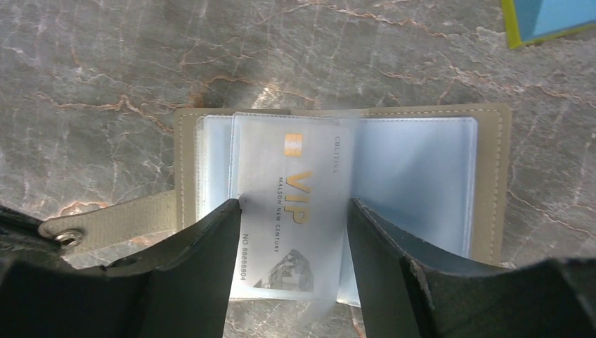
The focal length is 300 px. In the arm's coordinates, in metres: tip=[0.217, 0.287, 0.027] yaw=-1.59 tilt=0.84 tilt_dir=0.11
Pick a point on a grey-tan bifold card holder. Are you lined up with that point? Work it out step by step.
Grey-tan bifold card holder: pixel (415, 158)
Going straight down, the gripper lands at: (294, 205)
Error right in the image: about 0.057 m
Error up in the image: about 0.022 m
Image right, in the arm's axes = (cos(yaw), sin(yaw)) = (cos(-1.59), sin(-1.59)) = (-0.019, -1.000)
Image up, in the arm's axes = (-sin(yaw), cos(yaw)) = (1.000, -0.019)
Move = error right * image right + error up * image up = 0.057 * (-0.019, -1.000) + 0.022 * (1.000, -0.019) = (0.021, -0.057) m
Target = tip + move = (0.217, 0.287) + (0.021, -0.057) = (0.238, 0.230) m
Length of the move = sqrt(0.021^2 + (-0.057)^2) = 0.061 m
Lined up (within 0.02 m)? 0.061 >= 0.02, so no
